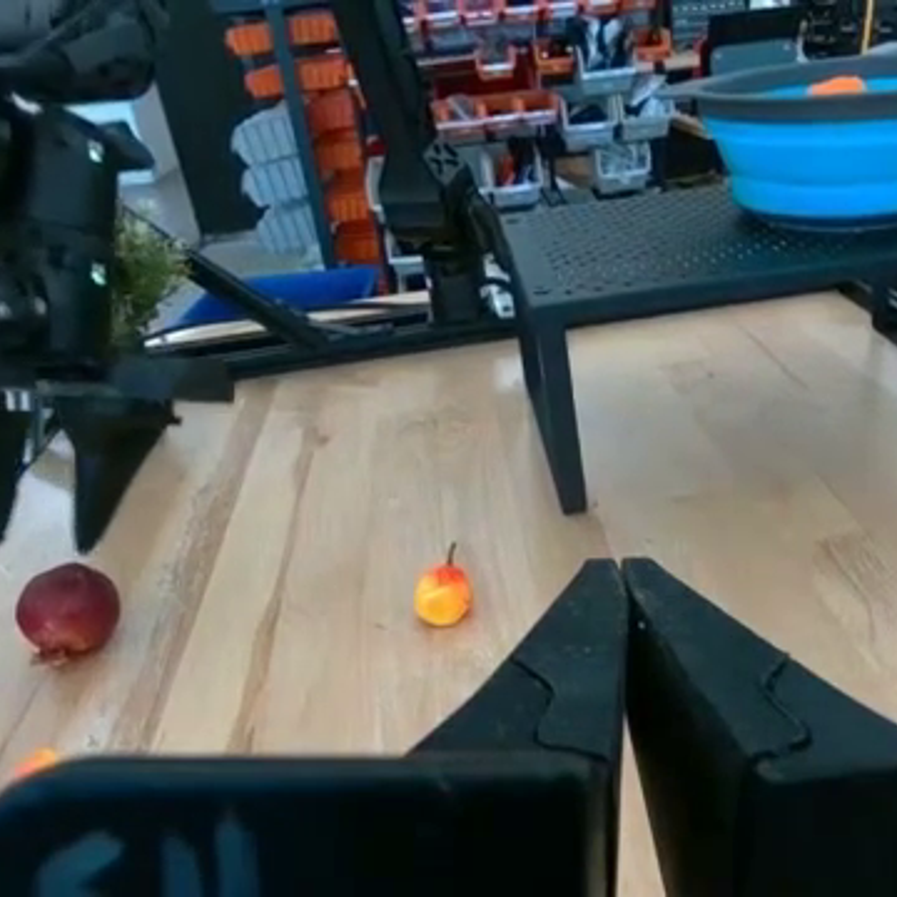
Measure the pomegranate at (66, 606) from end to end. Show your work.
Real size ~ 5.0 cm
Edges: (48, 569), (90, 654)
Size in pixels = sqrt((90 - 48)**2 + (654 - 569)**2) = 95 px
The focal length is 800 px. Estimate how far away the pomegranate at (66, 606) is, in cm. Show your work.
Depth = focal length * real size / size in pixels = 800 * 5.0 / 95 = 42.1 cm
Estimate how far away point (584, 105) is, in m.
2.25
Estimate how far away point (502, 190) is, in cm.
234.4
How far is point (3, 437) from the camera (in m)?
0.41
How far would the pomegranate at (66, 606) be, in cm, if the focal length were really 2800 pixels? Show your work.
Depth = focal length * real size / size in pixels = 2800 * 5.0 / 95 = 147.4 cm
